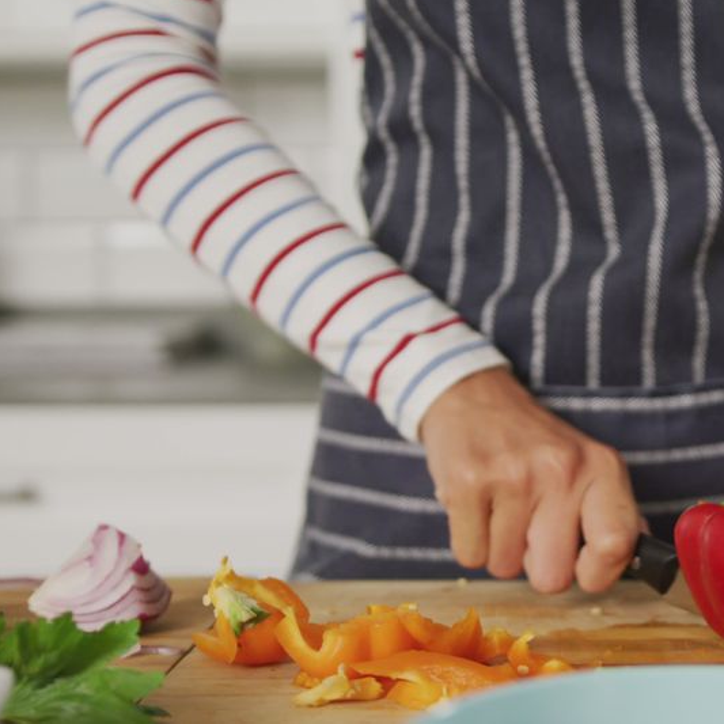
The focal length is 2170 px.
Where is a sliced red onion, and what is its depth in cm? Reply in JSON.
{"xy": [103, 583], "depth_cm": 91.2}
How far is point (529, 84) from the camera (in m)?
1.042
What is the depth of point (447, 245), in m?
1.058
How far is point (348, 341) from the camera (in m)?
0.980
